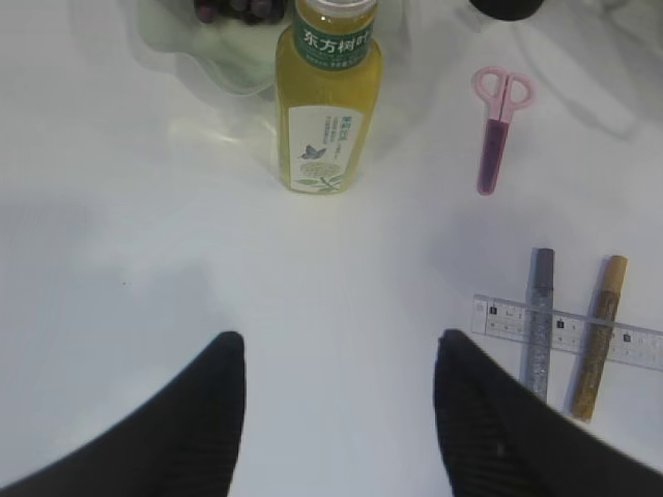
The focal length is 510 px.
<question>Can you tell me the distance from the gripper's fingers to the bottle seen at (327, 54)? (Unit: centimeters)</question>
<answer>approx 18.5 centimetres</answer>
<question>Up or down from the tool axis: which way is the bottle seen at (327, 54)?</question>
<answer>Go up.</answer>
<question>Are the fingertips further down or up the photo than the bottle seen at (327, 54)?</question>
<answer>In the photo, the fingertips appear further down.</answer>
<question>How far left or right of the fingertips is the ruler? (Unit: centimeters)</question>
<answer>Roughly 12.1 centimetres right for the ruler.</answer>
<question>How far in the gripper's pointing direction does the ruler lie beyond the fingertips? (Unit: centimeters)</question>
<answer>I'd say 23.4 centimetres.</answer>
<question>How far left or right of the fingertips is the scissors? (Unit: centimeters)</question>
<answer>Roughly 14.4 centimetres right.</answer>
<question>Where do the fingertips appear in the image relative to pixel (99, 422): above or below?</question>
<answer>In the image, the fingertips are above pixel (99, 422).</answer>
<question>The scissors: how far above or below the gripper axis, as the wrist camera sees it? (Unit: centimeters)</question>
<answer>That's 1.5 centimetres up, gripper frame.</answer>
